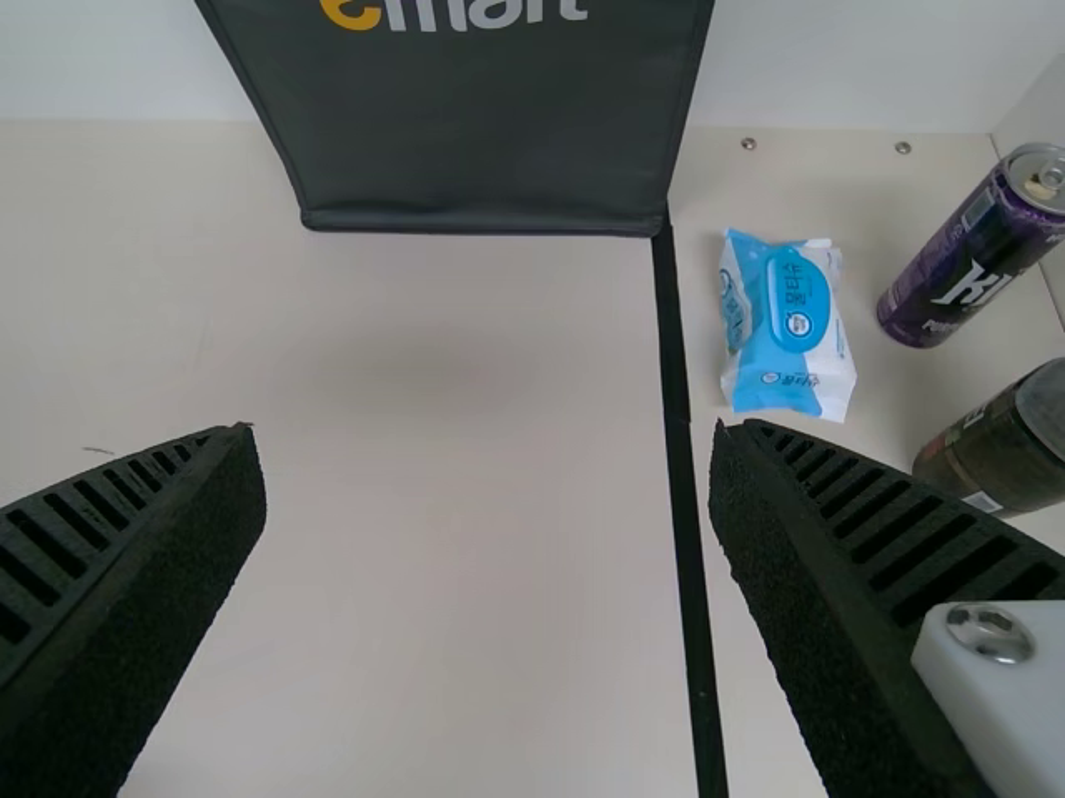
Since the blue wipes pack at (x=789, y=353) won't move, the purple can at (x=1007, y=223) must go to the left in the image to meet it.
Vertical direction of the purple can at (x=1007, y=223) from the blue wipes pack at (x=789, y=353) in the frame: up
